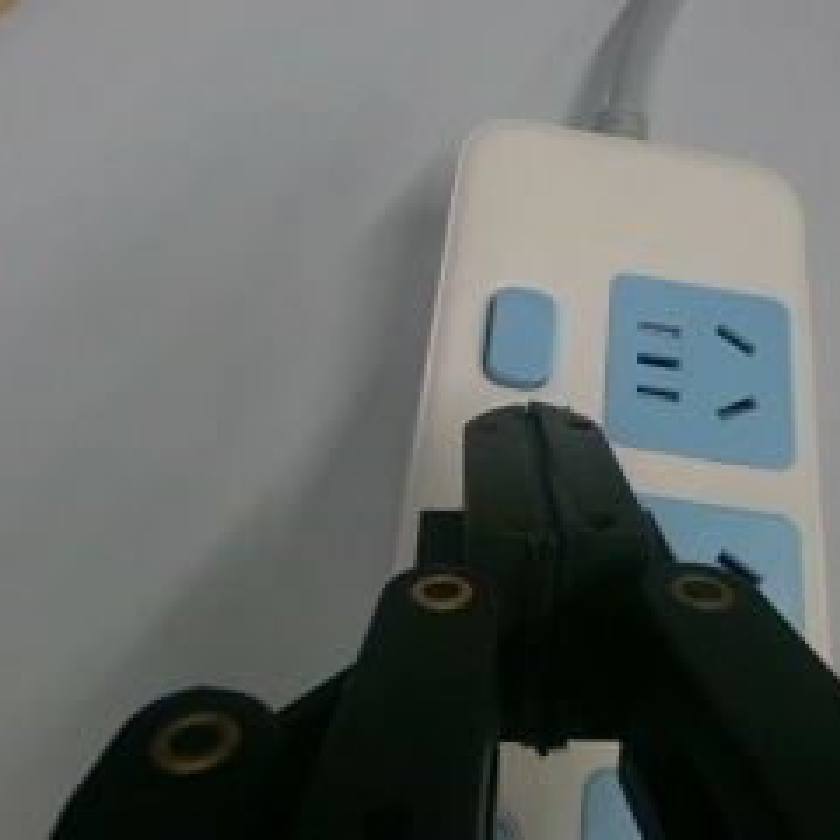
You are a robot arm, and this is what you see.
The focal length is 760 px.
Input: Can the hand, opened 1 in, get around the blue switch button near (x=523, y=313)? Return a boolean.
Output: true
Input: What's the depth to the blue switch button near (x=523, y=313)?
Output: 134 mm
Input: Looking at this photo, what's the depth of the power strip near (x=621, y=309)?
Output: 137 mm
